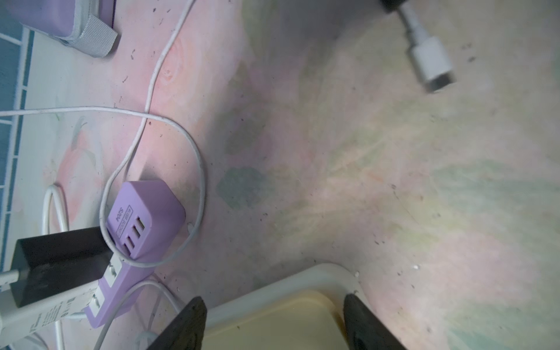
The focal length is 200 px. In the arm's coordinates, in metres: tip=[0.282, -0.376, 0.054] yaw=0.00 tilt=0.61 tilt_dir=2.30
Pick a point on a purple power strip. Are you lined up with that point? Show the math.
Purple power strip: at (146, 215)
Spot straight below the gripper: (298, 267)
Error right in the picture: about -0.116 m
Error up in the picture: about 0.029 m
Picture right, in the arm's axes = (cos(yaw), sin(yaw)) = (cos(0.00), sin(0.00)) = (1.000, 0.000)
Picture up, in the arm's axes = (-sin(yaw), cos(yaw)) = (0.000, 1.000)
Move = error right * picture right + error up * picture up = -0.116 * (1.000, 0.000) + 0.029 * (0.000, 1.000) = (-0.116, 0.029) m
Target = tip + move = (0.282, -0.376) + (-0.116, 0.029) = (0.166, -0.347) m
Distance to move = sqrt((-0.116)^2 + 0.029^2) = 0.120 m
Lined up (within 0.02 m)? 0.120 >= 0.02, so no
